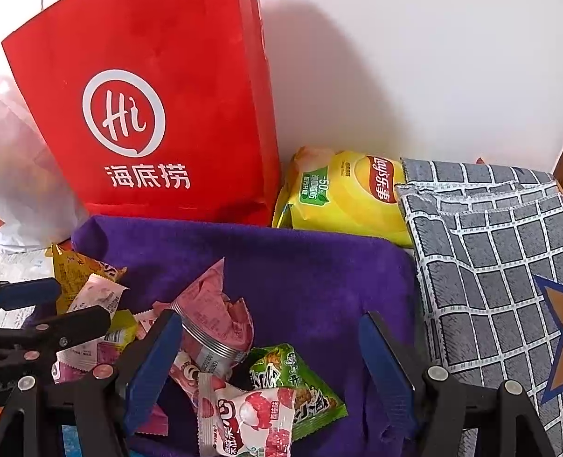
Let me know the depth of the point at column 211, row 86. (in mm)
Estimated at 171 mm.
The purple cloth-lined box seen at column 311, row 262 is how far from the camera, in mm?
Its depth is about 260 mm.
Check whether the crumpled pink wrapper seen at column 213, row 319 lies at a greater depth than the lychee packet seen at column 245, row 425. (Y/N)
Y.
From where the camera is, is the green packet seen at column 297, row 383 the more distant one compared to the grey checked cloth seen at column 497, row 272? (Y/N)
N.
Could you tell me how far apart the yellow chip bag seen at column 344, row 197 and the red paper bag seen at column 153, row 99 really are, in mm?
approx 191 mm
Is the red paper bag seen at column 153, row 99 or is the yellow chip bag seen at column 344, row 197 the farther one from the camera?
The yellow chip bag.
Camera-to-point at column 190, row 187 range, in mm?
The point at column 190, row 187 sits about 245 mm away.
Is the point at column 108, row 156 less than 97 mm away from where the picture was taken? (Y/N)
N.
